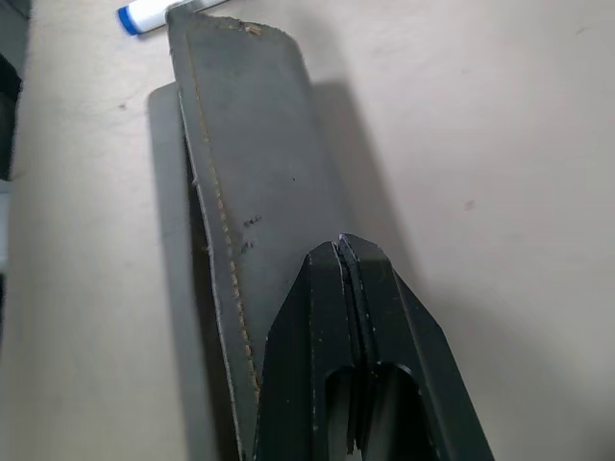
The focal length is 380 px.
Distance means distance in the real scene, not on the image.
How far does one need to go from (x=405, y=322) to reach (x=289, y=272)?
34mm

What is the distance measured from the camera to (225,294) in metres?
0.083

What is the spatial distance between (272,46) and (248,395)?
112 mm

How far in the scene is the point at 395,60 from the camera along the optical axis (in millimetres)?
156

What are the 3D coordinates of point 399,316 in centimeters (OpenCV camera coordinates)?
(1.6, 1.5, 6.5)

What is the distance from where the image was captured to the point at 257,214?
0.317 ft

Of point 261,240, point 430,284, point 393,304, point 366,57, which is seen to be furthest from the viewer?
point 366,57

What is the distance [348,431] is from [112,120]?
170mm

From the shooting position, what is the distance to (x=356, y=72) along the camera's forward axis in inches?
6.29

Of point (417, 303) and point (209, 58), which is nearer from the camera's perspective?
point (417, 303)

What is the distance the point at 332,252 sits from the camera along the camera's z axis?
8.4 centimetres

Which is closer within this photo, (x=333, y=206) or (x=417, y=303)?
(x=417, y=303)

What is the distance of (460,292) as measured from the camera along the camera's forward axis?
0.390 ft

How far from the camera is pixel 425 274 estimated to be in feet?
0.407

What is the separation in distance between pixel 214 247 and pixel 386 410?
0.049 meters

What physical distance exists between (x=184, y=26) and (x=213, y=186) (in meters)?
0.055

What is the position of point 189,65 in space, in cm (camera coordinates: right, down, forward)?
(-3.2, -4.7, 10.8)

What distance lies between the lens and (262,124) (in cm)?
11.3

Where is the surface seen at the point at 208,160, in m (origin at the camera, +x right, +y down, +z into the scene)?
(-0.024, -0.018, 0.097)

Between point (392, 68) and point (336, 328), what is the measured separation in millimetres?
126

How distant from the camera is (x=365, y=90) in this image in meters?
0.156

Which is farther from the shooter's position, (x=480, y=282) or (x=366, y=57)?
(x=366, y=57)

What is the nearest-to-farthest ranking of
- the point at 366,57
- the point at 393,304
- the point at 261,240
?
the point at 393,304
the point at 261,240
the point at 366,57
